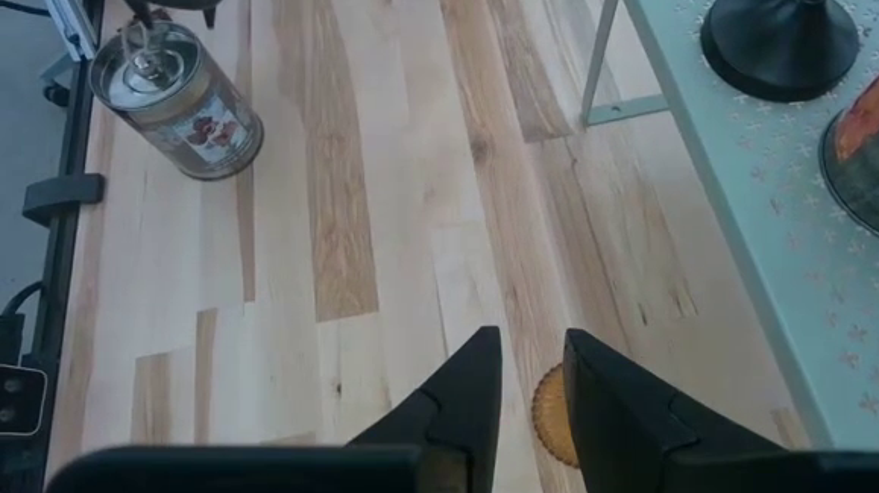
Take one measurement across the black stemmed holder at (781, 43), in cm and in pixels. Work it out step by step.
Real span ~ 6.8 cm
Edge pixels: (702, 44), (858, 44)
Apparent span = 858 - 702 = 156 px
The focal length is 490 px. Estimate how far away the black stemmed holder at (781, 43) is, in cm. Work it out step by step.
Depth = focal length * real span / apparent span = 490 * 6.8 / 156 = 21.4 cm
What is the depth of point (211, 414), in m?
0.331
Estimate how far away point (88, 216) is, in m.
0.392
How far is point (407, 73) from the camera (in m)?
0.430
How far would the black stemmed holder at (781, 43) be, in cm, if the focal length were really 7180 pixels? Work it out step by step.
Depth = focal length * real span / apparent span = 7180 * 6.8 / 156 = 313.0 cm
